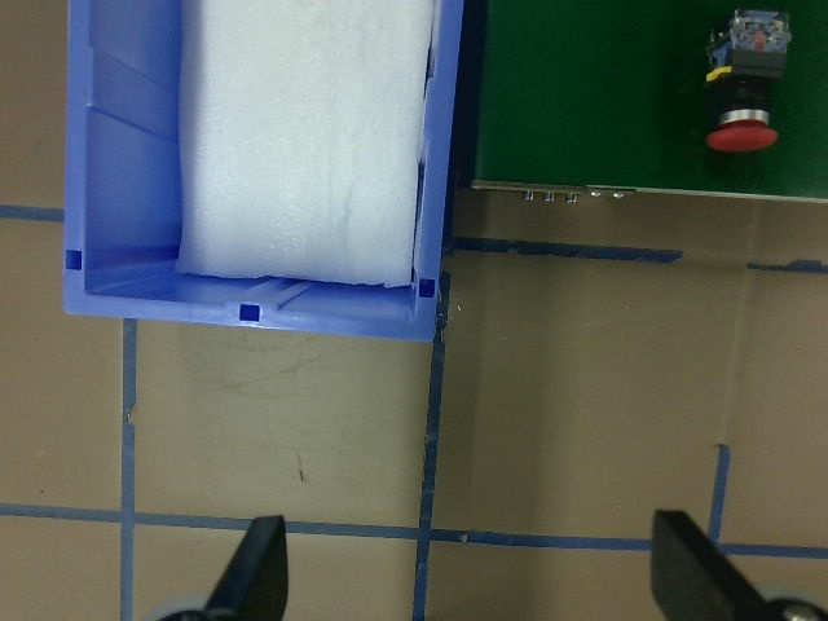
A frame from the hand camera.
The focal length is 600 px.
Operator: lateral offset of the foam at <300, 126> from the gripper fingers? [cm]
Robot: left: 9.6
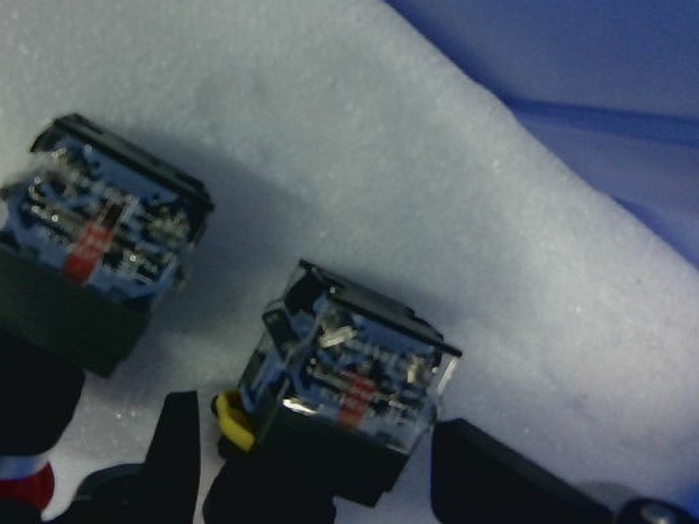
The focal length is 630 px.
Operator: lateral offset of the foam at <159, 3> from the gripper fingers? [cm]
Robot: left: 3.6
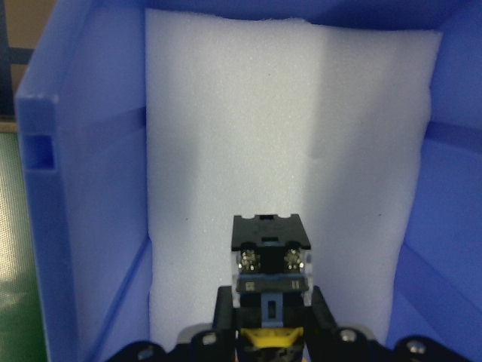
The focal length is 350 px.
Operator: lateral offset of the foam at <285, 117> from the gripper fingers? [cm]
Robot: right: 1.4
